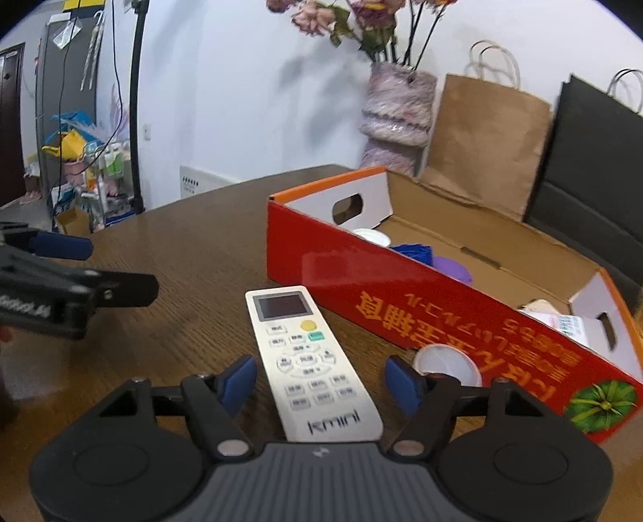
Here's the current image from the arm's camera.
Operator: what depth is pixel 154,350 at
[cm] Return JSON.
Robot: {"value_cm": 17.2}
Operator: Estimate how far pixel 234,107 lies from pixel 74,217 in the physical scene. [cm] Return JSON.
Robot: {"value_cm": 140.9}
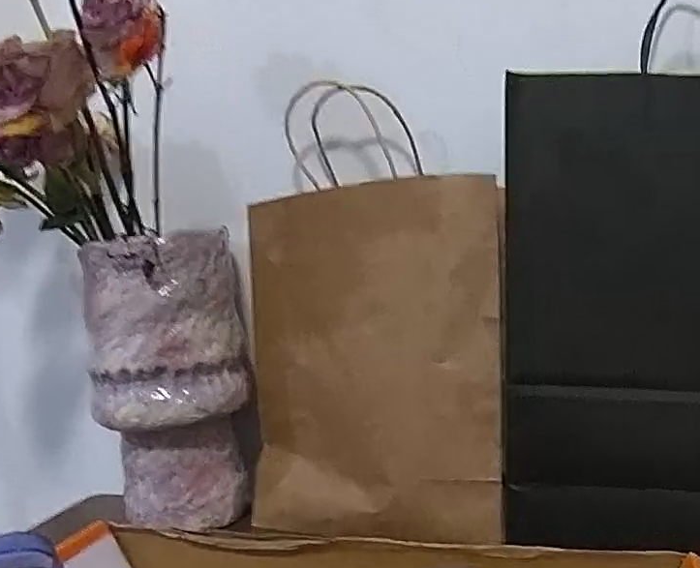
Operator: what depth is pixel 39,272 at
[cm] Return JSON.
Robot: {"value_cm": 72.2}
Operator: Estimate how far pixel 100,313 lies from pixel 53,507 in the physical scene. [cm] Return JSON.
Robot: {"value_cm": 34.2}
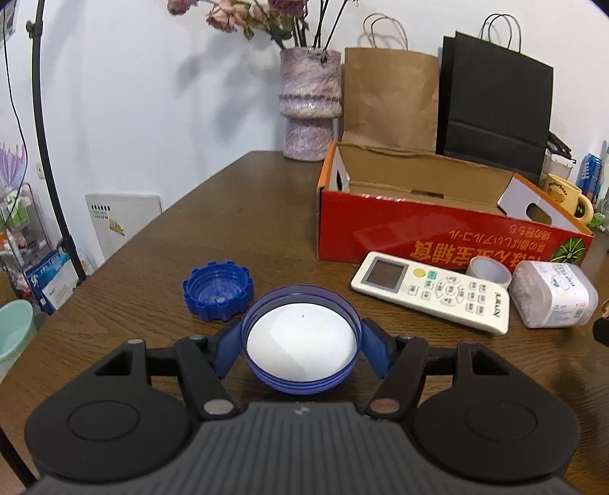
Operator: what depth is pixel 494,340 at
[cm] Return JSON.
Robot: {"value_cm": 17.8}
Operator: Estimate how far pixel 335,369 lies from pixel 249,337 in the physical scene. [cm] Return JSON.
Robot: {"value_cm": 4.7}
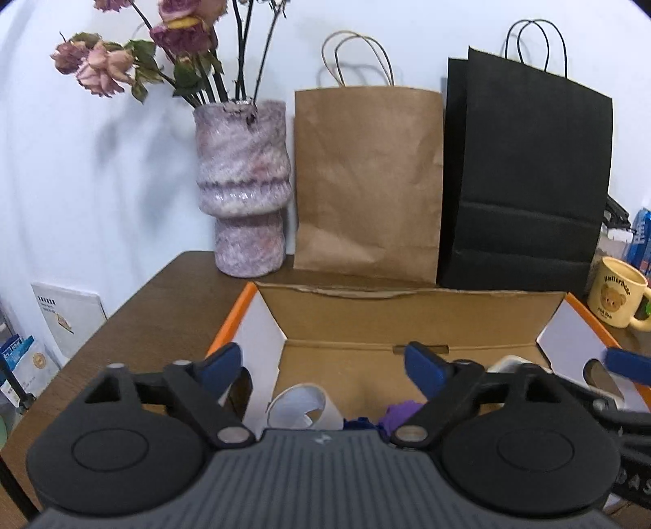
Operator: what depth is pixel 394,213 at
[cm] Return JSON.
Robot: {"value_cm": 38.9}
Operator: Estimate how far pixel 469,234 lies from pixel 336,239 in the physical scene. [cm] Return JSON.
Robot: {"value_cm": 18.2}
